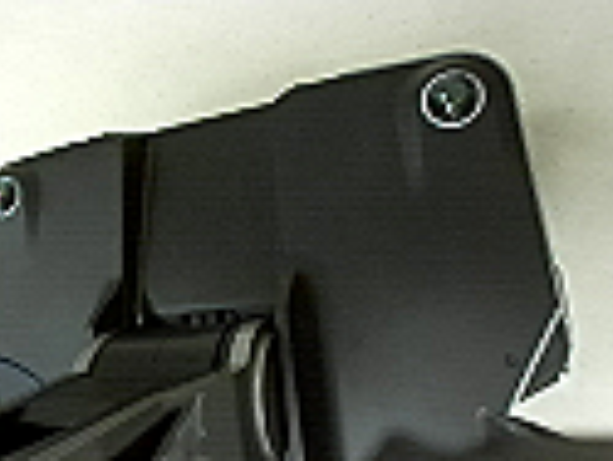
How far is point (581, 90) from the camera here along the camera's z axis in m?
0.614

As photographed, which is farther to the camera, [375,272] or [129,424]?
[375,272]

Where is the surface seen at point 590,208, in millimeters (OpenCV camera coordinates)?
(375, -29, 616)

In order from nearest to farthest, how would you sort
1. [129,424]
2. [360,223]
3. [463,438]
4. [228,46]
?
1. [129,424]
2. [463,438]
3. [360,223]
4. [228,46]

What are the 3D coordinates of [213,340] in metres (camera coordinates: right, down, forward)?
(-0.076, 0.090, 0.356)

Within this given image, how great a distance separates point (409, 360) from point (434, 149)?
19.2 centimetres

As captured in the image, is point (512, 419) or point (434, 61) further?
point (434, 61)

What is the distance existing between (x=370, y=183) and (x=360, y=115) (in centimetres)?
7.0

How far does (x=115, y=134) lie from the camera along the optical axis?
519mm

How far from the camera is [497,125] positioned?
408mm

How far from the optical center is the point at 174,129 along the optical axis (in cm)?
54.3

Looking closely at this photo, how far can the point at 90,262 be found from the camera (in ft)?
1.610

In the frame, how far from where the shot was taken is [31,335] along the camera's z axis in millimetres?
499

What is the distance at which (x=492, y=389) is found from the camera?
380 mm

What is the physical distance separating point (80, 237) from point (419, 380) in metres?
0.396

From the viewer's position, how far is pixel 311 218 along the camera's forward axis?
431 mm

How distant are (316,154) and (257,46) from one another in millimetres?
398

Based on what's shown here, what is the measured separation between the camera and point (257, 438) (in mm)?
334

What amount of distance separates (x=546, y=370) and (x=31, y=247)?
0.563m

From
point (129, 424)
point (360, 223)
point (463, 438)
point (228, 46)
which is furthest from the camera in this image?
point (228, 46)

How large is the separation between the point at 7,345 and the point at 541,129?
2.439 feet

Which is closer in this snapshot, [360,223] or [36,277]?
[360,223]

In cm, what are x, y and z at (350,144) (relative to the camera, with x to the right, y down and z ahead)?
(4.2, -8.4, 43.6)
